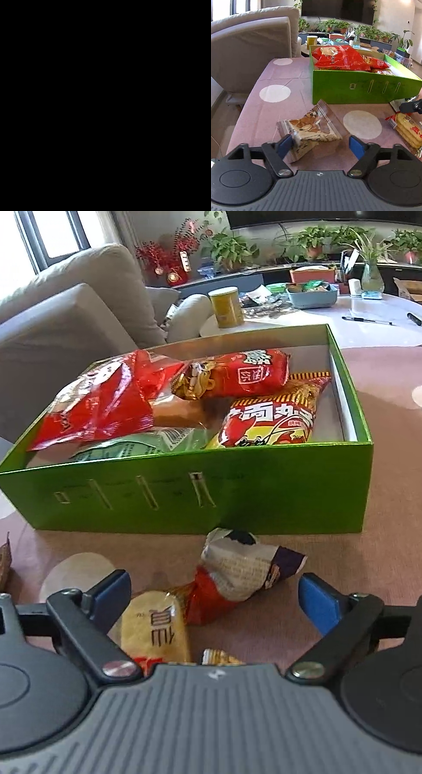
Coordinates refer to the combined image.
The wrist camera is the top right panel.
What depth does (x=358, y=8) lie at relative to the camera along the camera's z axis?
6.056 feet

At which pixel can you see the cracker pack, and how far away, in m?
(407, 128), 0.156 m

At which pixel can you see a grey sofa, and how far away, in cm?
(243,48), 43.0 cm

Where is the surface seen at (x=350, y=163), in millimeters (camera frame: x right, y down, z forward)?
(43, 74, 138)

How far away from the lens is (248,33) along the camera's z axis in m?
0.37

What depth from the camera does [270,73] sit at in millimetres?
323

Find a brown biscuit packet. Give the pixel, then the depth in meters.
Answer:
[313, 128], 0.148 meters

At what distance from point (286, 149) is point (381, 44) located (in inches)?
116.37

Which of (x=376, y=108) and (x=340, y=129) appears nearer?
(x=340, y=129)

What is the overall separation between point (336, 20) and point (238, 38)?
233.2cm

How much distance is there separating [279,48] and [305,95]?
36.1 centimetres

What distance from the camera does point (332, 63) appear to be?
239 millimetres

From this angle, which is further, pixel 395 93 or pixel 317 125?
pixel 395 93

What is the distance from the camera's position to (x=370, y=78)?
198 mm

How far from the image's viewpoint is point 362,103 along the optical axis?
0.770 ft

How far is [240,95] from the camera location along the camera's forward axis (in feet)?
2.48

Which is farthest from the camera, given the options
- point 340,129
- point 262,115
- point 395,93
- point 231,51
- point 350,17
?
point 350,17

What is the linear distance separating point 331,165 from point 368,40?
2.74m

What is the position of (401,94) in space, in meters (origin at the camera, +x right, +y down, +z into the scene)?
(0.192, -0.026, 0.227)

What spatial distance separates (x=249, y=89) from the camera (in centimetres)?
72.2
